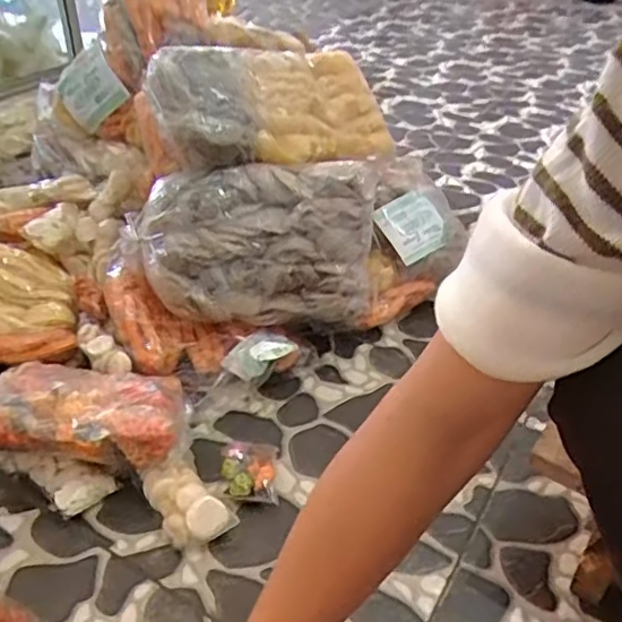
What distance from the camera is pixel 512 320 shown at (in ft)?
0.830

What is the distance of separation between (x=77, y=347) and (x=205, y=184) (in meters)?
0.252

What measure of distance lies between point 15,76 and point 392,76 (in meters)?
0.817

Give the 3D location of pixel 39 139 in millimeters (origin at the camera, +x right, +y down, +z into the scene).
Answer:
(-394, -248, 922)

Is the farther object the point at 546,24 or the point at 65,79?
the point at 546,24

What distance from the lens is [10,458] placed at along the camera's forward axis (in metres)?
0.644

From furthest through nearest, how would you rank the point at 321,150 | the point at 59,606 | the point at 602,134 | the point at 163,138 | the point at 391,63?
1. the point at 391,63
2. the point at 321,150
3. the point at 163,138
4. the point at 59,606
5. the point at 602,134

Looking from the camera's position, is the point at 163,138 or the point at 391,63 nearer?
the point at 163,138

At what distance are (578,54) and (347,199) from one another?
1194 mm

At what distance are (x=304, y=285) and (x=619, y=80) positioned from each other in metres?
0.527

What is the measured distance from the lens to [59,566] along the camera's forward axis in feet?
1.870

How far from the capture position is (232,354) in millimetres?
738

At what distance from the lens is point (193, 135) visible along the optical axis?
0.698 metres

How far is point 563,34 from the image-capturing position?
1733 millimetres

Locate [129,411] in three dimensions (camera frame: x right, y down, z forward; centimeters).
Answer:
(-17.7, 9.8, 61.8)

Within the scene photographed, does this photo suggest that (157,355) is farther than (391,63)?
No

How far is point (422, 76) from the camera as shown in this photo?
1.511 m

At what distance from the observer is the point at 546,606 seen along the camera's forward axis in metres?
0.542

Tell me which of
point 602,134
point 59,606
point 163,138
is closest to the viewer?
point 602,134

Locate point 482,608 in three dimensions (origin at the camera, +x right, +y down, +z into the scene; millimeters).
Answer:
(145, 252, 538)

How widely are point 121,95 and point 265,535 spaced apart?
0.576 meters

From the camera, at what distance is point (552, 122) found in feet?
4.329

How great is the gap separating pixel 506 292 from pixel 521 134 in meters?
1.139
